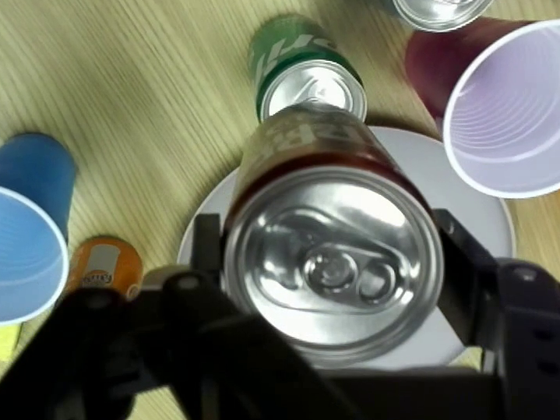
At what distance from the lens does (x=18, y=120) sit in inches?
15.14

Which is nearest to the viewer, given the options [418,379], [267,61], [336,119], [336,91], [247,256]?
[418,379]

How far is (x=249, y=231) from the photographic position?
5.51 inches

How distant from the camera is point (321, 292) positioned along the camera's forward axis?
0.14 meters

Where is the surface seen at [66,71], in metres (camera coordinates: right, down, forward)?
(-0.145, -0.094, 0.372)

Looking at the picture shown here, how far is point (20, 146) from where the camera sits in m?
0.35

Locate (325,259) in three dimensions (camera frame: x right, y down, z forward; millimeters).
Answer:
(11, 12, 140)

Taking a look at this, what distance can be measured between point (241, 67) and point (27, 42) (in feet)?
0.47

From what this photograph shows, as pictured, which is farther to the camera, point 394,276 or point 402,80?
point 402,80

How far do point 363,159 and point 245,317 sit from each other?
5.8 centimetres

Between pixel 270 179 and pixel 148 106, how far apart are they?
0.27 meters

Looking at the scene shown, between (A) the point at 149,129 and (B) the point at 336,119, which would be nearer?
(B) the point at 336,119

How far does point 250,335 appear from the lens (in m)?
0.10

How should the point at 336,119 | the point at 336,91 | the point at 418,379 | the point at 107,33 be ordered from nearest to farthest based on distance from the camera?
the point at 418,379, the point at 336,119, the point at 336,91, the point at 107,33

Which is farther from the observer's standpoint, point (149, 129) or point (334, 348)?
point (149, 129)

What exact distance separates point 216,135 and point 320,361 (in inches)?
11.12

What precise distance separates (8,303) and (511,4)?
365mm

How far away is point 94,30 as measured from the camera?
360 mm

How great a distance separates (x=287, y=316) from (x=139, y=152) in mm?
291

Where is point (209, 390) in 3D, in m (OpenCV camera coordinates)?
(-0.013, 0.033, 0.104)

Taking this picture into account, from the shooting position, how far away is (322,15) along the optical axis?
1.228ft

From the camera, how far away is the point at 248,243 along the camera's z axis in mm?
140

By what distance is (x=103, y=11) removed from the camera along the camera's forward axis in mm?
355
